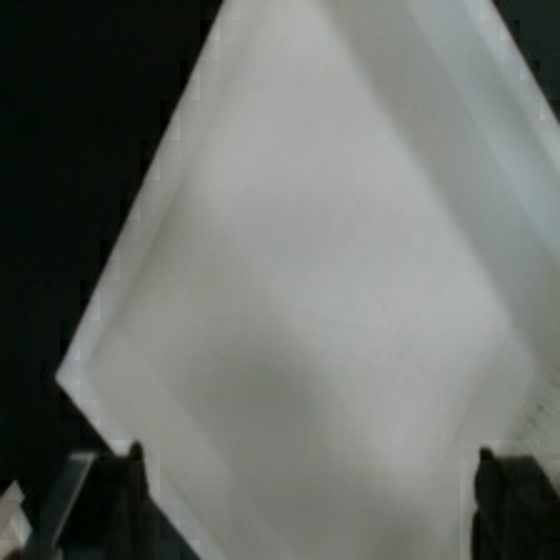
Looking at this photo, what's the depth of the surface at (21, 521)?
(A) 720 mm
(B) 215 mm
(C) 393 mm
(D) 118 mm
B
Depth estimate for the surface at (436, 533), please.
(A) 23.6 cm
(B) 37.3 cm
A
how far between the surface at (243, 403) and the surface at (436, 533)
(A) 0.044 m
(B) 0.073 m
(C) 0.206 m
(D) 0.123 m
D
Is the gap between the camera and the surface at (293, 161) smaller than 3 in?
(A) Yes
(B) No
B
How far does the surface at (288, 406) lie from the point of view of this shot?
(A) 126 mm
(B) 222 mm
B
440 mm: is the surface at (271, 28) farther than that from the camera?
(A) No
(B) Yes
A
